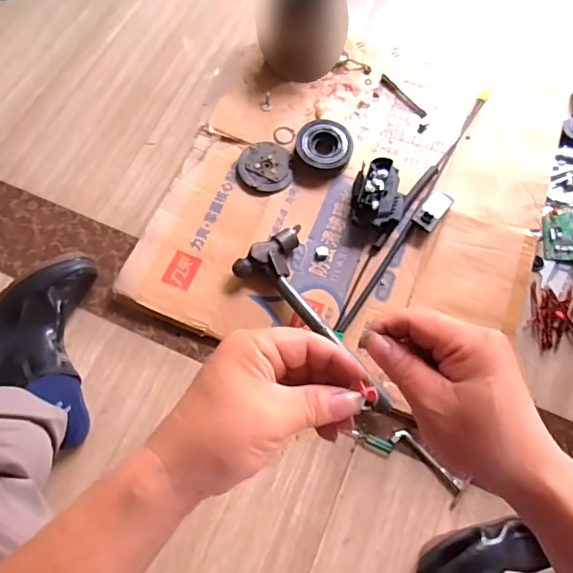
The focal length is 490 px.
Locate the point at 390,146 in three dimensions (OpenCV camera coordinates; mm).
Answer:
(198, -267, 928)

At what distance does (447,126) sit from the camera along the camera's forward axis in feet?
3.09

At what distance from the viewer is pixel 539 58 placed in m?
1.01

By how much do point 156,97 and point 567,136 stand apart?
0.80 metres

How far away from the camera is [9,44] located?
1.01 meters

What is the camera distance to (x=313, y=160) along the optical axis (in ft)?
2.83

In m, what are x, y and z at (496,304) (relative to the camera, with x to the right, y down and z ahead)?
(0.339, 0.029, 0.796)

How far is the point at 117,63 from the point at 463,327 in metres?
0.97

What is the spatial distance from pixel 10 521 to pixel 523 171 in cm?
90.5

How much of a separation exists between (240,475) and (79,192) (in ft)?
2.56

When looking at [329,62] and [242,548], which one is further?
[329,62]

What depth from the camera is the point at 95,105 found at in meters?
0.96

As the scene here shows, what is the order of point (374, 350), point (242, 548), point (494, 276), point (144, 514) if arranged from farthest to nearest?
point (494, 276) > point (242, 548) > point (374, 350) > point (144, 514)

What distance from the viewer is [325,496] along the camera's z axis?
72.4 centimetres

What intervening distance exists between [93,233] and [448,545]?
747 millimetres

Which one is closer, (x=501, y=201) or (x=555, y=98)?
(x=501, y=201)

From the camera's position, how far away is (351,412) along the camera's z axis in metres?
0.29

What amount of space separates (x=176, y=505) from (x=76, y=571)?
0.06 m

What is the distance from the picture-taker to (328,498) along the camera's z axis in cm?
72.4

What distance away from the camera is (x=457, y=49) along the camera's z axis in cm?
101.1

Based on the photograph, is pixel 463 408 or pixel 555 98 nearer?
pixel 463 408

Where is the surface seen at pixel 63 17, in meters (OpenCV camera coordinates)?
(-0.492, -0.592, 1.055)

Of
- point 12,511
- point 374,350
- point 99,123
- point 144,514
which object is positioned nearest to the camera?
point 144,514
